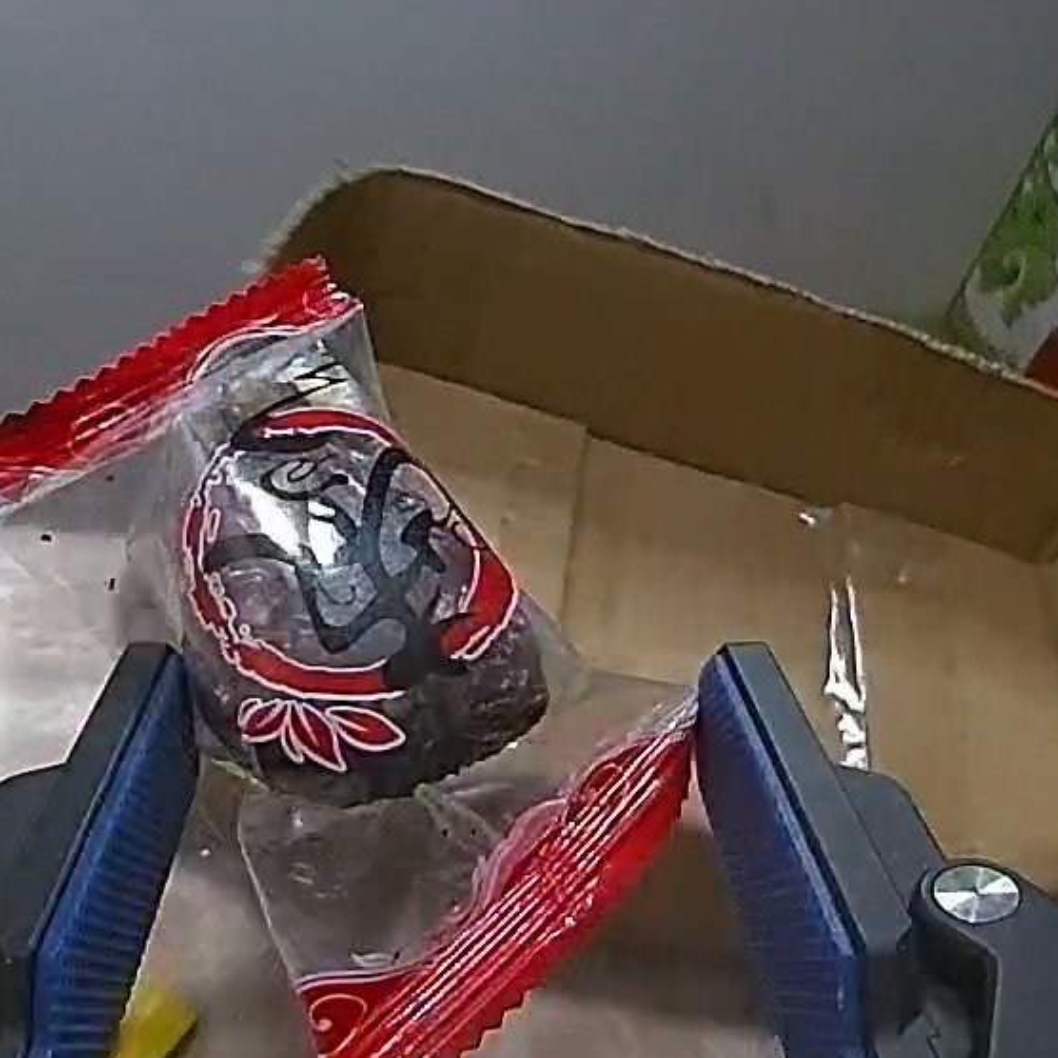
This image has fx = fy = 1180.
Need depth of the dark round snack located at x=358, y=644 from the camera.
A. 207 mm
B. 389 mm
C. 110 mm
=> C.
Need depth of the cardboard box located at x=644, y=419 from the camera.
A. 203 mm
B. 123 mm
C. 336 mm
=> C.
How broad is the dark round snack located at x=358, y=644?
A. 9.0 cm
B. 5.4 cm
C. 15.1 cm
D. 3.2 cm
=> D.
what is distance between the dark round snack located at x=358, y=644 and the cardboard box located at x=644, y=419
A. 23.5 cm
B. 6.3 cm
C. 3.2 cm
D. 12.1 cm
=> A.
